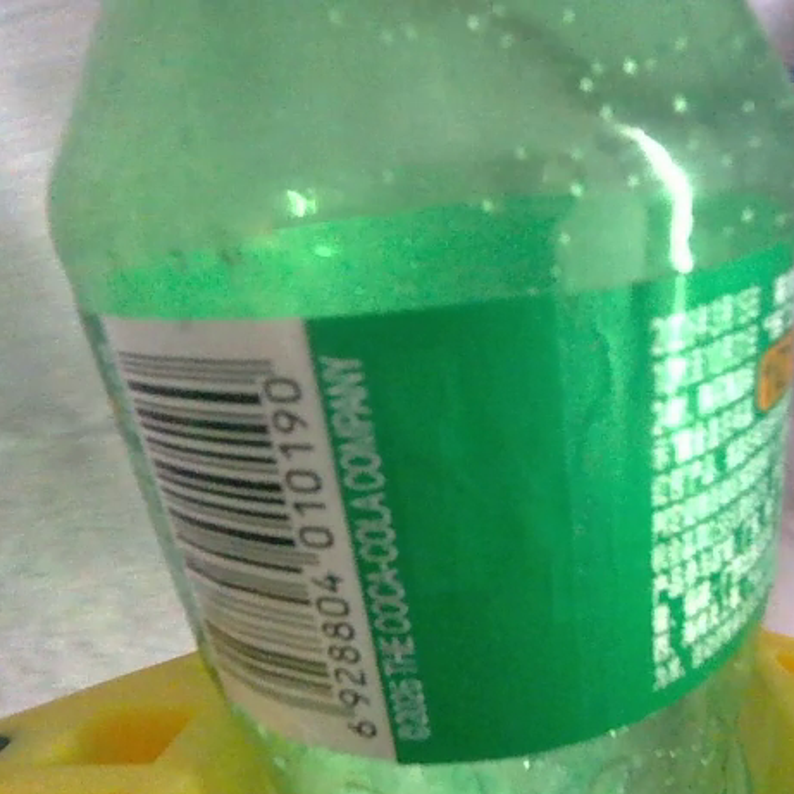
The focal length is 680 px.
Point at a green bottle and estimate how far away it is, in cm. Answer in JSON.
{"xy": [433, 274], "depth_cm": 4.6}
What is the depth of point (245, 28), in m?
0.048
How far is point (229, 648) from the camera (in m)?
0.060
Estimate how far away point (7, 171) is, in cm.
12.0
